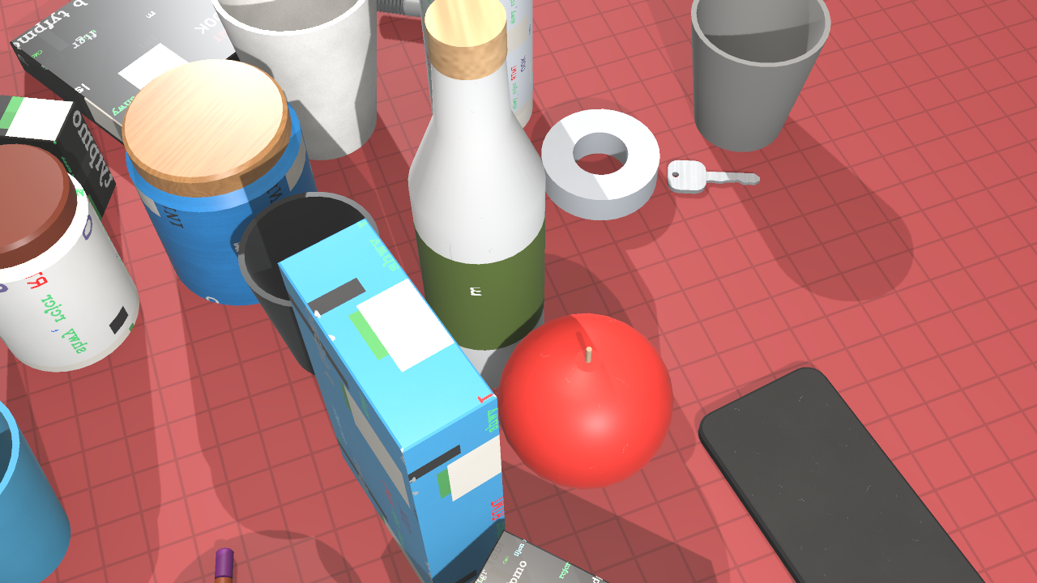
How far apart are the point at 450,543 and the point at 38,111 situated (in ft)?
1.094

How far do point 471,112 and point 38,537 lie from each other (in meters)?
0.278

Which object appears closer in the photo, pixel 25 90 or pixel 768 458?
pixel 768 458

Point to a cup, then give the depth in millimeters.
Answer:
(744, 88), 621 millimeters

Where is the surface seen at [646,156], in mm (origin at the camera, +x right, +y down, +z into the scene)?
(74, -78, 652)

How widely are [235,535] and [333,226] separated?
15.9 cm

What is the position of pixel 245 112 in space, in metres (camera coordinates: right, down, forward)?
(-0.133, -0.088, 0.553)

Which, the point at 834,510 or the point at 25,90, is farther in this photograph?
the point at 25,90

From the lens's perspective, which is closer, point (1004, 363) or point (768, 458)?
point (768, 458)

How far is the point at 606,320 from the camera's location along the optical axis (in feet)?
1.748

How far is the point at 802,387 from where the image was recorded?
0.580 m

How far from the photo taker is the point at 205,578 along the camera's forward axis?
1.764 ft

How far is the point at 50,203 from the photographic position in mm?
523

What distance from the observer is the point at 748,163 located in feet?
2.206

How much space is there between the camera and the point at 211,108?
21.83 inches

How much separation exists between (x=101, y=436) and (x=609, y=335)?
0.879 feet

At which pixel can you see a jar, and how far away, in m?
(213, 165), 0.534 m

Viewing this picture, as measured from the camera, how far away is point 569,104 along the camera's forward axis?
0.700 meters

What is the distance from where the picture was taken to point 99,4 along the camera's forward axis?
71.8 centimetres
